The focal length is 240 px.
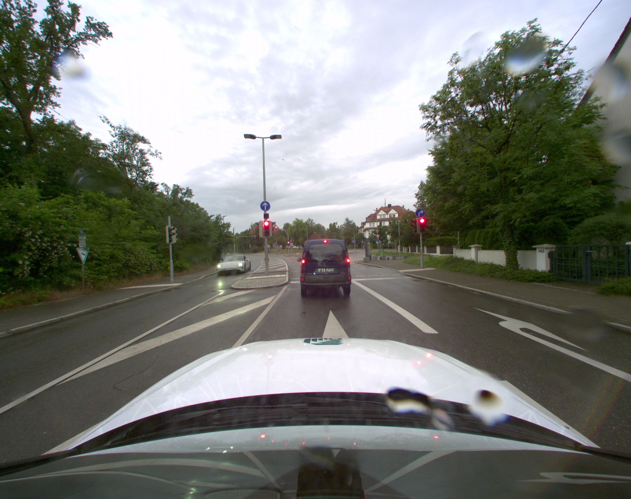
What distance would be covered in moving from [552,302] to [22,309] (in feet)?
51.3

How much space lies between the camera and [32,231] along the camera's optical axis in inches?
332

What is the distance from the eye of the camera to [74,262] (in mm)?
10681

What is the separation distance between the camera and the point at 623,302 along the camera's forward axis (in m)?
5.34

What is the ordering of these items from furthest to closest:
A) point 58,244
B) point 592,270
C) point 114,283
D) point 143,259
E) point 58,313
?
point 143,259, point 114,283, point 58,244, point 592,270, point 58,313

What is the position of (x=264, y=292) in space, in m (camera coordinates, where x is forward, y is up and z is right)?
(8.57, -1.57, -2.03)

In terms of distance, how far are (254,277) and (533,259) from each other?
1278 cm

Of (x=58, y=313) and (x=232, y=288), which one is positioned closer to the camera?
(x=58, y=313)

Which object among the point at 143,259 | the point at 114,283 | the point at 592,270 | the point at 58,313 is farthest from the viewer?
the point at 143,259

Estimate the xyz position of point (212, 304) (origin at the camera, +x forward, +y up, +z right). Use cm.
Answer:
(705, -167, -319)

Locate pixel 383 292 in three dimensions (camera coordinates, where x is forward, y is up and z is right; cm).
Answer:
(791, -147, 213)

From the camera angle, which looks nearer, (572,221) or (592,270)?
(592,270)

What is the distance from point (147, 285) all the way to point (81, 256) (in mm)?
3019

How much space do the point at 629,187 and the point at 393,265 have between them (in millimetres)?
12344

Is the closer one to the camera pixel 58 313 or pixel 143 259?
pixel 58 313

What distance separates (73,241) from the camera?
1104cm

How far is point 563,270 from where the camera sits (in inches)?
331

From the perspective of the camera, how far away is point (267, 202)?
1402cm

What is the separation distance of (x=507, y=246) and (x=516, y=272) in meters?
1.11

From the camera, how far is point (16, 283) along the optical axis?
8.95 meters

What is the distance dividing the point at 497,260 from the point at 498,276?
183cm

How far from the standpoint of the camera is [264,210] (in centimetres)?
1395

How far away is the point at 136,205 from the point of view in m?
20.3
